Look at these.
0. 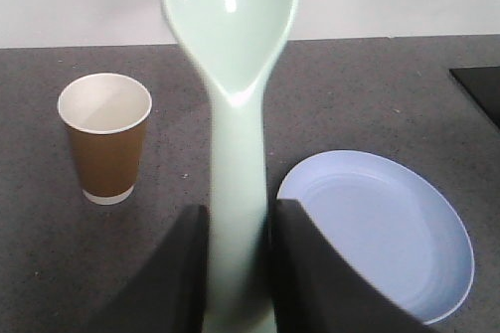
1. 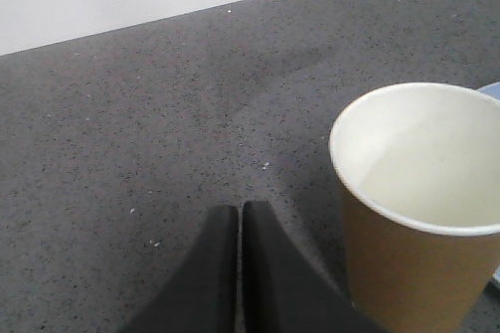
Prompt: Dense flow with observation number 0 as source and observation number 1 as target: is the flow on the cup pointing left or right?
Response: right

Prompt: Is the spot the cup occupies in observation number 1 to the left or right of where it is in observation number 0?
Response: right

